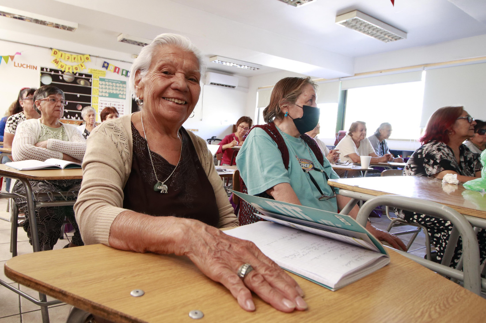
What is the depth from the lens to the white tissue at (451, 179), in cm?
179.2
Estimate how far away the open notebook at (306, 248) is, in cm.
56.9
